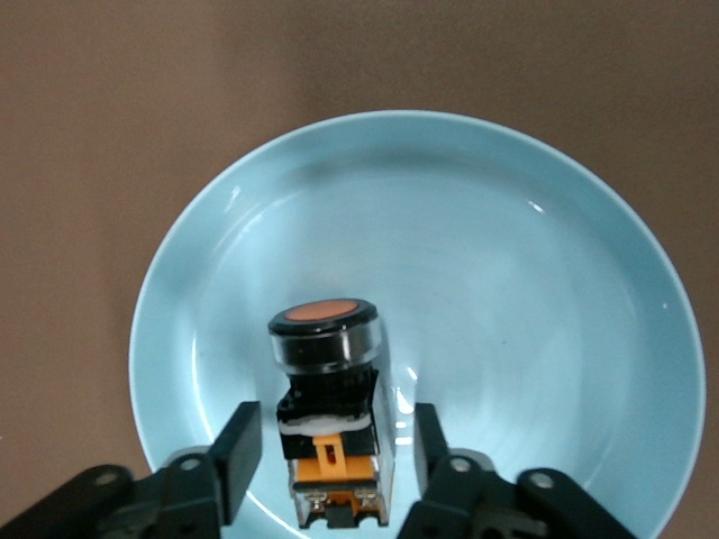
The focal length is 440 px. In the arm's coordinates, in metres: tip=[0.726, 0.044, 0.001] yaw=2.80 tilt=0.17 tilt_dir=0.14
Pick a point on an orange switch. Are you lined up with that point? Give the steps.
Orange switch: at (327, 421)
Going straight down, the gripper lands at: (335, 438)
Offset right in the image ≈ 0.005 m
Offset up in the image ≈ 0.026 m
Image right, in the arm's axes = (cos(yaw), sin(yaw)) = (cos(2.80), sin(2.80)) = (-0.942, 0.335)
Image up, in the arm's axes = (-sin(yaw), cos(yaw)) = (-0.335, -0.942)
Move = offset right × image right + offset up × image up = 0.005 × (-0.942, 0.335) + 0.026 × (-0.335, -0.942) = (-0.013, -0.023) m
Goal = tip + move = (0.726, 0.044) + (-0.013, -0.023) = (0.713, 0.021) m
Length of the move = √((-0.013)² + (-0.023)²) = 0.026 m
Lined up (within 0.02 m)? 0.026 ≥ 0.02, so no
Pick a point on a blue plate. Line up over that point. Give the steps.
Blue plate: at (539, 281)
Going straight down, the gripper lands at: (335, 438)
Offset right in the image ≈ 0.070 m
Offset up in the image ≈ 0.062 m
Image right, in the arm's axes = (cos(yaw), sin(yaw)) = (cos(2.80), sin(2.80)) = (-0.942, 0.335)
Image up, in the arm's axes = (-sin(yaw), cos(yaw)) = (-0.335, -0.942)
Move = offset right × image right + offset up × image up = 0.070 × (-0.942, 0.335) + 0.062 × (-0.335, -0.942) = (-0.087, -0.035) m
Goal = tip + move = (0.726, 0.044) + (-0.087, -0.035) = (0.639, 0.009) m
Length of the move = √((-0.087)² + (-0.035)²) = 0.094 m
Already lined up (within 0.02 m)? 0.094 ≥ 0.02, so no
